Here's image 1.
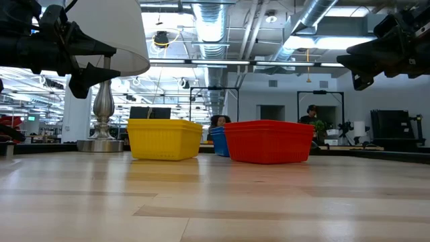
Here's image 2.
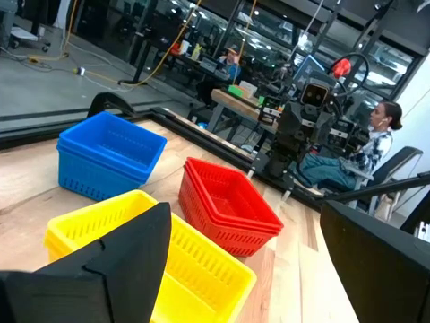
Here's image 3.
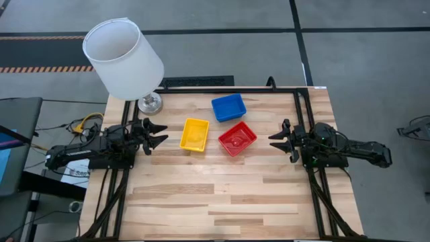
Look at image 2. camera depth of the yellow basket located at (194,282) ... 11.6 inches
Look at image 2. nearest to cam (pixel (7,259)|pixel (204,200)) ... pixel (7,259)
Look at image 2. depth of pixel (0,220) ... 11.3 inches
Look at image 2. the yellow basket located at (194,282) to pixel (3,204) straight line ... 8.6 inches
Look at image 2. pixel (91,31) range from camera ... 194.2 inches
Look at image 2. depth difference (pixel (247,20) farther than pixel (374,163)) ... 80.5 inches
